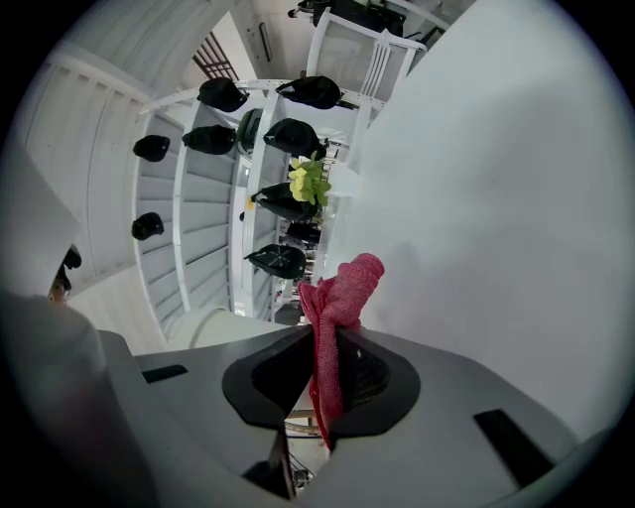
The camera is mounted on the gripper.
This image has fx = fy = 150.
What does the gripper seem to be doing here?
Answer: Holding a reddish-pink cloth, perhaps to wipe something
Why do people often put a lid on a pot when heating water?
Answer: A lid keeps the heat in, so the water boils sooner.
What's the camera's distance to the cloth near <336, 309>?
Answer: 4 inches
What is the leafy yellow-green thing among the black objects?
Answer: It looks like a small plant with yellow-green leaves.
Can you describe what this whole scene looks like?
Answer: A gripper with dark jaws holds a piece of reddish-pink fabric beside a large, smooth white surface. Behind it are white slatted structures with several black objects on them, along with a bit of yellow-green foliage. The view is round and dark at the corners, as if seen through a wide-angle lens.
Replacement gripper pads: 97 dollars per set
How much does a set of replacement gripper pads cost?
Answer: 97 dollars
